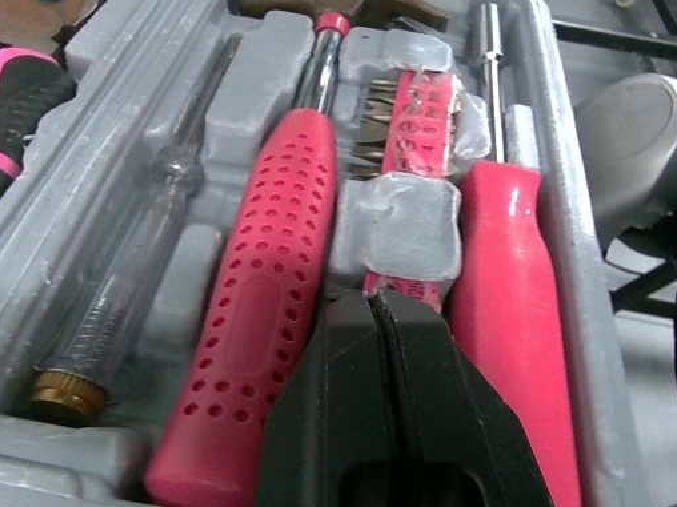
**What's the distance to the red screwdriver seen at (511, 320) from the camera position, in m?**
Around 0.101 metres

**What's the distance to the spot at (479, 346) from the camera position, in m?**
Around 0.100 metres

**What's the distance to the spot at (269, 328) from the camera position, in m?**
Around 0.095 metres

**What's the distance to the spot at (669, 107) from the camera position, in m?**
Around 0.258 metres

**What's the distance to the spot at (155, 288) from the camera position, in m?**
Around 0.106 metres

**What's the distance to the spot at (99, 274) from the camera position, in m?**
Around 0.105 metres

